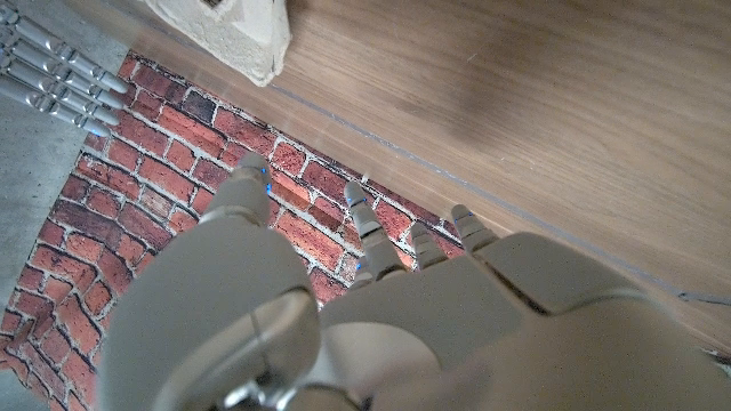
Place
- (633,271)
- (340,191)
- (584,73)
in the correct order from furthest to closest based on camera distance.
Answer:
(340,191) → (633,271) → (584,73)

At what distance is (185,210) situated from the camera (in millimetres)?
683

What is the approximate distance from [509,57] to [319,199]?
52.4 cm

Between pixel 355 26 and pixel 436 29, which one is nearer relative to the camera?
pixel 436 29

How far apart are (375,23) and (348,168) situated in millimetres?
462

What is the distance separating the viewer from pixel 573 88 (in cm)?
12.5

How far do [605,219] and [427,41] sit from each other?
208mm

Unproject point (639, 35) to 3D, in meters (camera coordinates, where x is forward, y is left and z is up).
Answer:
(0.093, -0.102, 0.059)

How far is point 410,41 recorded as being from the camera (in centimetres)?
15.4

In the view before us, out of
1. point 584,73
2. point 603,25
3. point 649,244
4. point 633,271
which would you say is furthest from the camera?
point 633,271

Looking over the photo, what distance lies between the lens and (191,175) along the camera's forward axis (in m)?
0.690

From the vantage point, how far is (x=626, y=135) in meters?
0.133

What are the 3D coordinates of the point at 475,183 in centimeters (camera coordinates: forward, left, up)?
(29.2, -13.3, 3.1)

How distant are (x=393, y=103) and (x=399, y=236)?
1.270ft

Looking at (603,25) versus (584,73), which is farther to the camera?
(584,73)

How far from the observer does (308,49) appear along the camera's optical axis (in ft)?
0.729

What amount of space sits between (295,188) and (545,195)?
520 mm

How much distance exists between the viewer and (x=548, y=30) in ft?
0.352

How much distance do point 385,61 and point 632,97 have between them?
0.134 m

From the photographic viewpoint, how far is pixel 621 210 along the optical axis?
0.632ft

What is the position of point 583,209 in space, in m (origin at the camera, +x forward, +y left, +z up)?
(0.220, -0.193, 0.002)

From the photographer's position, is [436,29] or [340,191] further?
[340,191]

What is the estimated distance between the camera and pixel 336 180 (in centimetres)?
61.4
